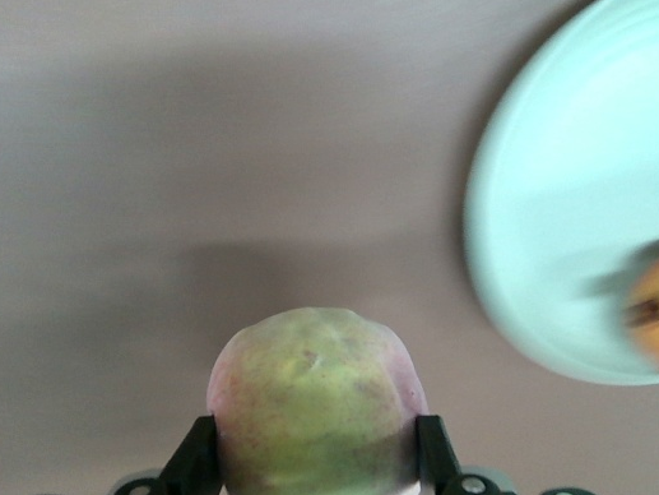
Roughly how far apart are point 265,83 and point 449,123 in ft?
0.31

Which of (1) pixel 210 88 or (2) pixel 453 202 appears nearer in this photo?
(1) pixel 210 88

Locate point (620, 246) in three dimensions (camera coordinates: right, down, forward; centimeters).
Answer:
(16.7, 0.0, 27.4)

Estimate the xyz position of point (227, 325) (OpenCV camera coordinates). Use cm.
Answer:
(-6.1, 4.7, 29.8)

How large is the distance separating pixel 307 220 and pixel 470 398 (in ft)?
0.53

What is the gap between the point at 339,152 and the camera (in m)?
0.26

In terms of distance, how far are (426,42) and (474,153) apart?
0.06 m

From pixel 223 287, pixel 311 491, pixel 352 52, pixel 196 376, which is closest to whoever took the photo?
pixel 311 491

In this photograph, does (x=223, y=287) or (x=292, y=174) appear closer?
(x=292, y=174)

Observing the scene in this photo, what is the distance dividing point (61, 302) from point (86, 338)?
26 mm

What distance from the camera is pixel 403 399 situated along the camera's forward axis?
0.464ft

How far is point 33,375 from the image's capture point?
31.1 cm

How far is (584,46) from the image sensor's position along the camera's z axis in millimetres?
230

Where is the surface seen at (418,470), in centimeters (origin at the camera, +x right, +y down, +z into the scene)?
(2.7, 6.7, 14.5)

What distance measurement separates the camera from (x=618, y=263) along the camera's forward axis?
27.9cm

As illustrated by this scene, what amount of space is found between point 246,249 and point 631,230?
0.716 ft

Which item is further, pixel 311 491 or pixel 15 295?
pixel 15 295

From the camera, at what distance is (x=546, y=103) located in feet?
0.79

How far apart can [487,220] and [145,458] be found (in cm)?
27.3

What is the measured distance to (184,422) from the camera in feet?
1.07

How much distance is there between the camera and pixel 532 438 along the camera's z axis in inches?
12.97

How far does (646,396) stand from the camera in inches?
12.47

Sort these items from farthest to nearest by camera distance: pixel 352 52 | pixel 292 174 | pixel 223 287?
1. pixel 223 287
2. pixel 292 174
3. pixel 352 52
